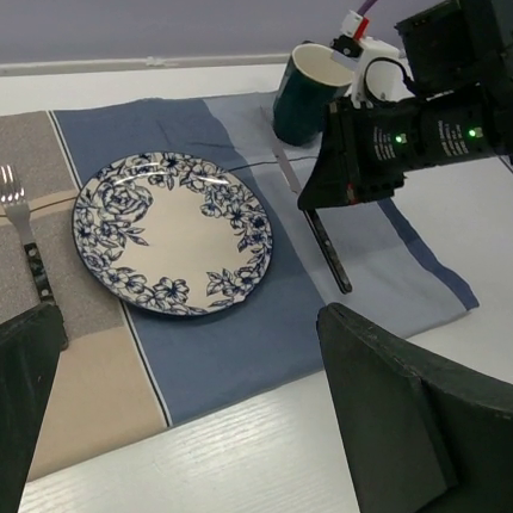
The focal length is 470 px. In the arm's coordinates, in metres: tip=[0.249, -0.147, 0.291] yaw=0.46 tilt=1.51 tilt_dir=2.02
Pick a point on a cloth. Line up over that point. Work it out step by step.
Cloth: pixel (140, 372)
Spot straight below the gripper: (129, 479)
Gap right in the image ≈ 0.001 m
Gap up in the image ≈ 0.088 m
Image right, in the arm's axes = (cos(yaw), sin(yaw)) = (cos(0.46), sin(0.46)) = (0.896, 0.444)
Image up, in the arm's axes = (-sin(yaw), cos(yaw)) = (-0.444, 0.896)
Move = gap right · image right + gap up · image up = 0.001 · (0.896, 0.444) + 0.088 · (-0.444, 0.896) = (-0.038, 0.079) m
Goal = tip + move = (0.249, -0.147) + (-0.038, 0.079) = (0.211, -0.068) m
Distance to move = √((-0.038)² + 0.079²) = 0.088 m
Lined up before moving (within 0.02 m)? 0.088 ≥ 0.02, so no
